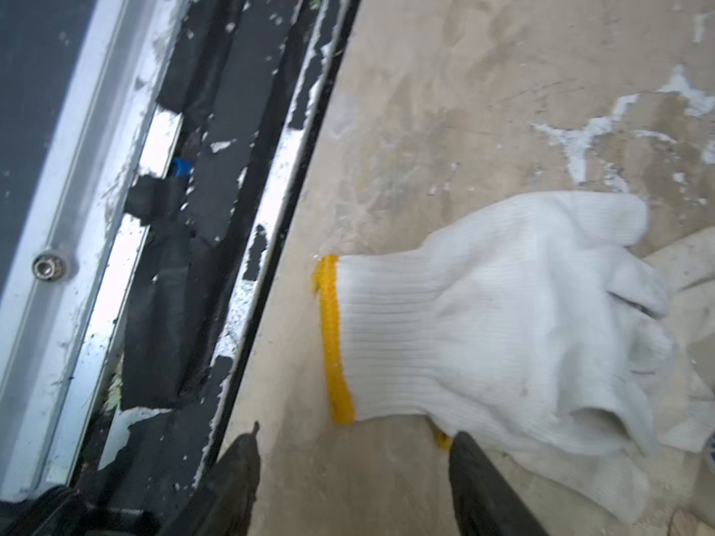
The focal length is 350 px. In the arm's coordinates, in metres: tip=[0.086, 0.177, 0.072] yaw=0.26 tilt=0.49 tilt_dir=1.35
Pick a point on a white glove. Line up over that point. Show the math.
White glove: at (485, 330)
Where the gripper would land: (323, 378)
Error right in the picture ≈ 0.072 m
Error up in the picture ≈ 0.018 m
Picture right, in the arm's axes = (cos(yaw), sin(yaw)) = (cos(0.26), sin(0.26)) = (0.966, 0.257)
Picture up, in the arm's axes = (-sin(yaw), cos(yaw)) = (-0.257, 0.966)
Move = error right * picture right + error up * picture up = 0.072 * (0.966, 0.257) + 0.018 * (-0.257, 0.966) = (0.065, 0.036) m
Goal = tip + move = (0.086, 0.177) + (0.065, 0.036) = (0.151, 0.213) m
Length of the move = sqrt(0.065^2 + 0.036^2) = 0.074 m
Already lined up (within 0.02 m)? 0.074 >= 0.02, so no
